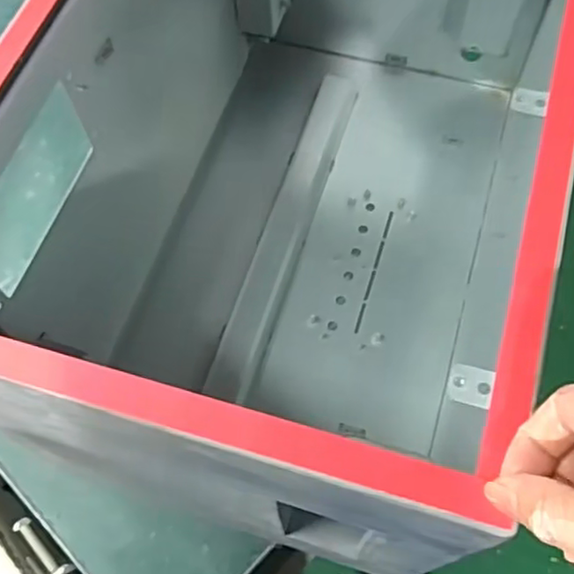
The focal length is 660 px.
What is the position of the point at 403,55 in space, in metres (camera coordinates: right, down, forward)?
(0.131, -0.258, 0.746)

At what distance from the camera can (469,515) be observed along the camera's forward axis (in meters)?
0.239

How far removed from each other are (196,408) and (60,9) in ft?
0.891

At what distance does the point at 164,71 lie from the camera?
1.817 feet

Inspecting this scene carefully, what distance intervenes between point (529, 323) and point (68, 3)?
324 mm

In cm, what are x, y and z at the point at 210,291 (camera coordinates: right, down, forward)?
(-7.1, 0.6, 61.0)

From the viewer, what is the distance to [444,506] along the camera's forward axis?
242 millimetres

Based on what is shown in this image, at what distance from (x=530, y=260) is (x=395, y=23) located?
20.38 inches

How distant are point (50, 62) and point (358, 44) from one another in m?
0.446

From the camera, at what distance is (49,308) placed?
0.461 m

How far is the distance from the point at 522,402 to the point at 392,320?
0.357m

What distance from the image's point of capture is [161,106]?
1.863 ft

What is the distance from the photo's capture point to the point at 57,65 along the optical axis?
0.404 meters

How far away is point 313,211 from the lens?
0.675m

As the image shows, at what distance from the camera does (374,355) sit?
595 millimetres

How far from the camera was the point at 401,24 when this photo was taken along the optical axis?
2.366 feet

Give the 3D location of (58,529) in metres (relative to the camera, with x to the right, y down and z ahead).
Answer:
(-0.192, 0.205, 0.543)
